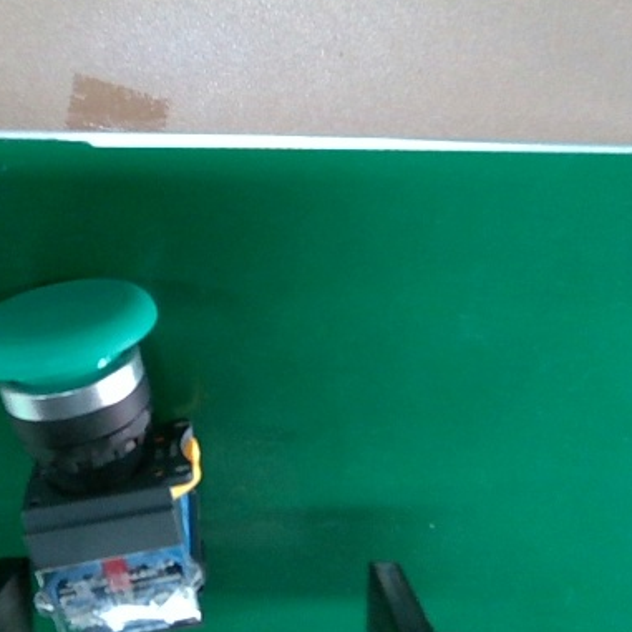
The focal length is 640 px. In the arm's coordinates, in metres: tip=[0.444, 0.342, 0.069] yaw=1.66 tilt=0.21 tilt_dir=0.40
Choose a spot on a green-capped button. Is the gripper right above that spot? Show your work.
Green-capped button: at (53, 337)
Spot straight below the gripper: (205, 570)
Offset right in the picture ≈ -0.028 m
Offset up in the picture ≈ 0.072 m
Picture right, in the arm's axes = (cos(yaw), sin(yaw)) = (cos(1.66), sin(1.66)) = (-0.089, 0.996)
Picture up, in the arm's axes = (-sin(yaw), cos(yaw)) = (-0.996, -0.089)
Move = offset right · picture right + offset up · picture up = -0.028 · (-0.089, 0.996) + 0.072 · (-0.996, -0.089) = (-0.069, -0.034) m
New position = tip + move = (0.444, 0.342) + (-0.069, -0.034) = (0.375, 0.308) m
Length of the move = √((-0.069)² + (-0.034)²) = 0.077 m
Lined up (within 0.02 m)? 0.077 ≥ 0.02, so no
